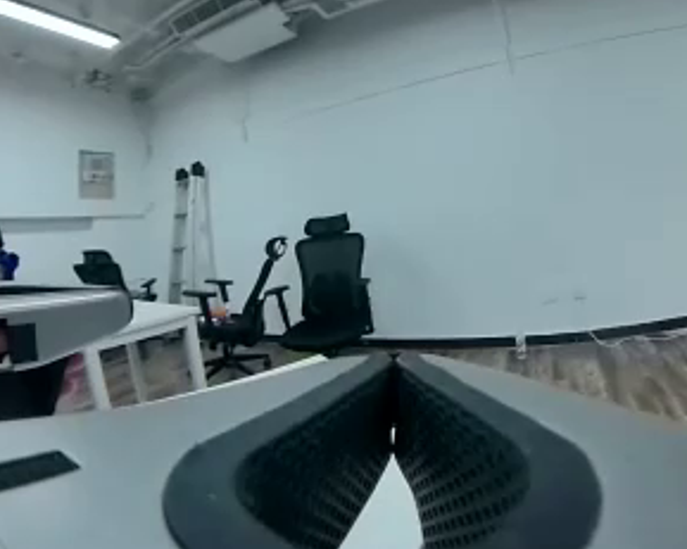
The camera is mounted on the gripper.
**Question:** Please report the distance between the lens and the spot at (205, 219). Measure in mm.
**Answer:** 3703

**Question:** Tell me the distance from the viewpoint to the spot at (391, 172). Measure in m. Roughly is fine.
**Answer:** 2.71

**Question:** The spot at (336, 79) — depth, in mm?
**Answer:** 2779

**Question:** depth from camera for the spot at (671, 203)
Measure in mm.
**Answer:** 1808

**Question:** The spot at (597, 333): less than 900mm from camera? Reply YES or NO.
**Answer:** NO

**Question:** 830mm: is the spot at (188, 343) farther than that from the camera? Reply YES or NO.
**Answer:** YES

